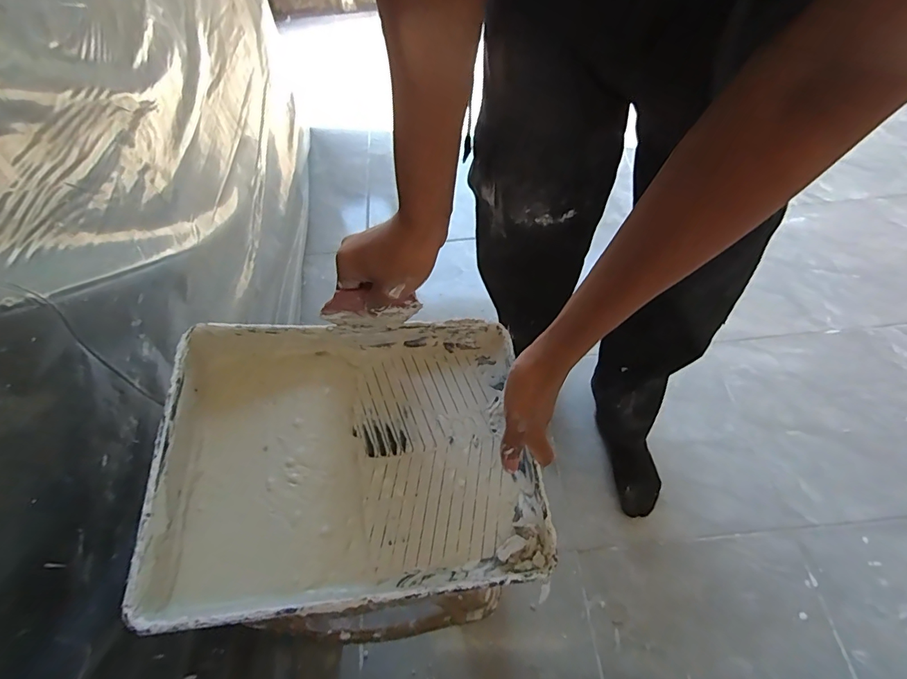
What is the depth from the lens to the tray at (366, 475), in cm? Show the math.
Opposite edges: (136, 537), (556, 534)
True size parallel to the image plane ≈ 41.5 cm
Apparent size = √((556 - 136)² + (537 - 534)²) = 420 px
Focal length ≈ 450 px
Distance from the camera = focal length · true size / apparent size = 450 · 41.5 / 420 = 44.5 cm
